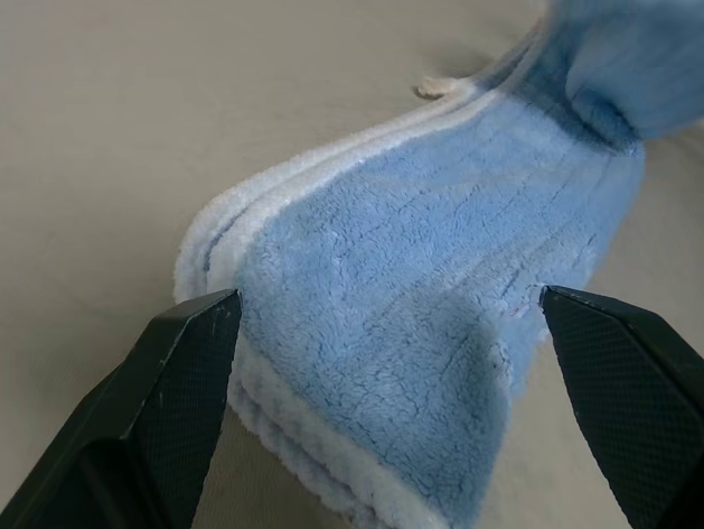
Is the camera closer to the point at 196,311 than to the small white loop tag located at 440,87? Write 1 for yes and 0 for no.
1
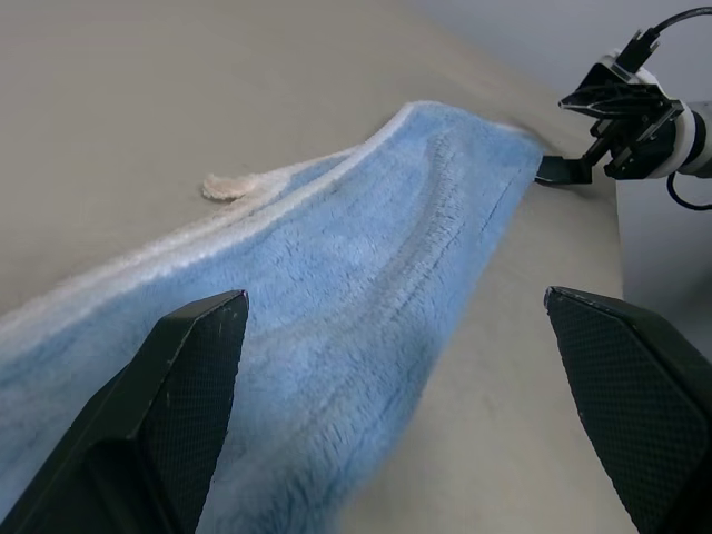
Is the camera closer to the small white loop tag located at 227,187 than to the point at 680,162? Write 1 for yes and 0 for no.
1
